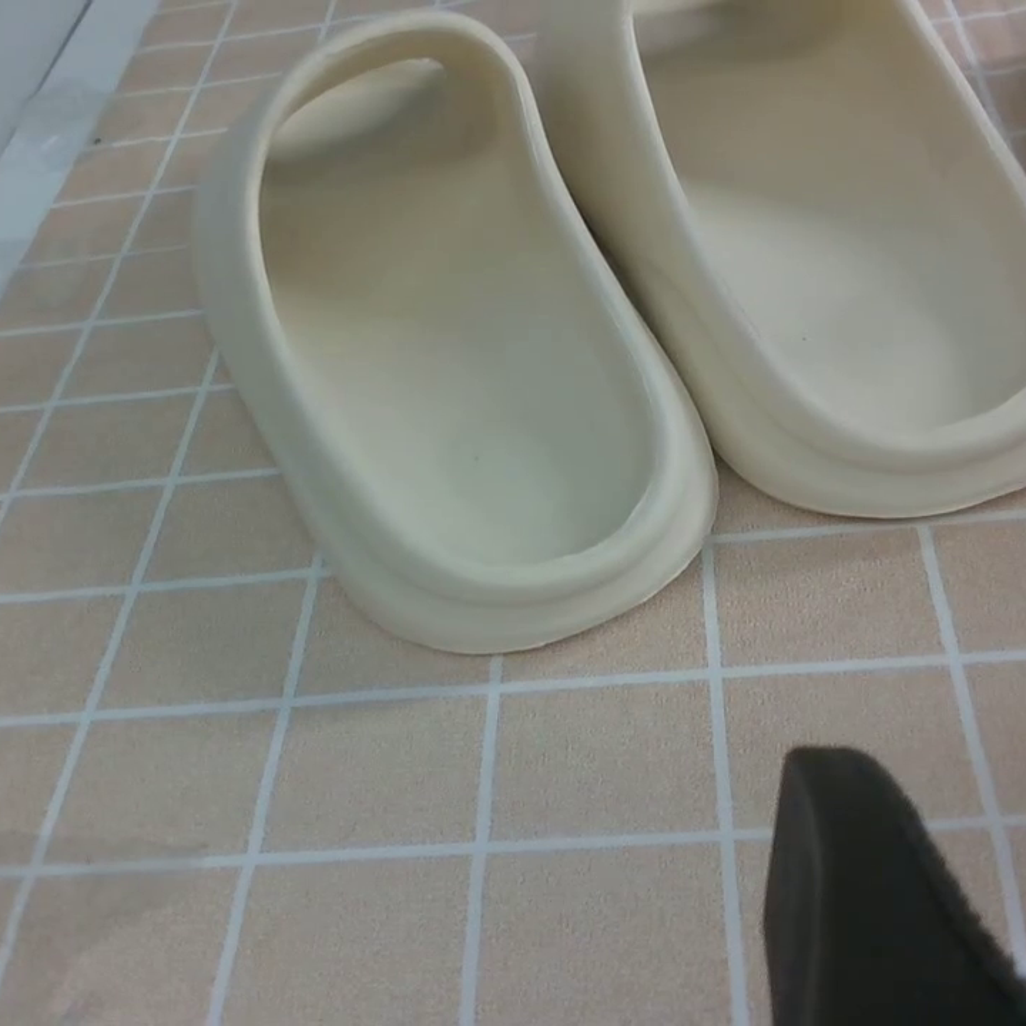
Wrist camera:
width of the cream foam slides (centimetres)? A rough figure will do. 10
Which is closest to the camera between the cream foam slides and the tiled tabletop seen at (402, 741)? tiled tabletop
